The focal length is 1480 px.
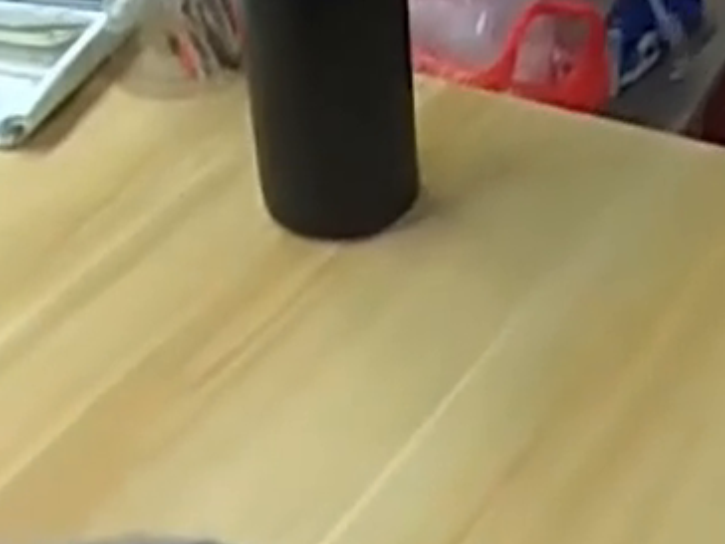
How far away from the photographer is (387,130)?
0.741m

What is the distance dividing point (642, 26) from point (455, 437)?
60.3 centimetres

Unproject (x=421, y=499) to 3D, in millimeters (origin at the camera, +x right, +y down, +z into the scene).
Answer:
(24, 93, 609)

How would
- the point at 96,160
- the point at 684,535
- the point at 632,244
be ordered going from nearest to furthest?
1. the point at 684,535
2. the point at 632,244
3. the point at 96,160

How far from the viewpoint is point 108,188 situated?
2.664 feet

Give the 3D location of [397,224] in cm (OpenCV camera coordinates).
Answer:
(1.8, -2.5, 76.5)

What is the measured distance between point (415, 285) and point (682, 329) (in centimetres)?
12.7

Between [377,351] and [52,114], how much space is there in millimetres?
297

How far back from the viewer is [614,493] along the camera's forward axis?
606 millimetres

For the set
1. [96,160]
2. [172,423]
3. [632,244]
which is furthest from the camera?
[96,160]

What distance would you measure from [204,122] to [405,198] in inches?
5.88

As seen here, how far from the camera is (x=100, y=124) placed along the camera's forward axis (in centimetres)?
87.0

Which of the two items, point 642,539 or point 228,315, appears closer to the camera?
point 642,539

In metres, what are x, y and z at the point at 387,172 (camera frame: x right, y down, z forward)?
(0.013, -0.050, 0.750)

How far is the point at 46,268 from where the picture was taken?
761 mm

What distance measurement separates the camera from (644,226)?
745 mm

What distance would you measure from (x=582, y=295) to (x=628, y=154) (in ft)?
0.438

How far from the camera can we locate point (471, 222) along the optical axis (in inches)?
29.97

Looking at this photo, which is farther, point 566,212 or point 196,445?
point 566,212

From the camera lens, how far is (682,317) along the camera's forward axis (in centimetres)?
67.9

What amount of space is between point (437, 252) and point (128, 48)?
27.9cm

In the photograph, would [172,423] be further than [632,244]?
No

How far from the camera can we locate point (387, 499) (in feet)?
1.997
